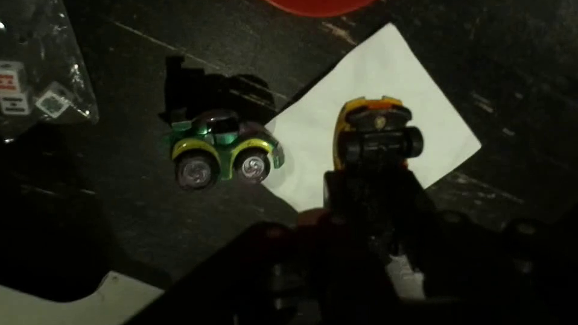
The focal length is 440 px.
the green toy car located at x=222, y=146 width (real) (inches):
2.0
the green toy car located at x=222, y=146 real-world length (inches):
3.0
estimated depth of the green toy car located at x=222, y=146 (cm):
31.0
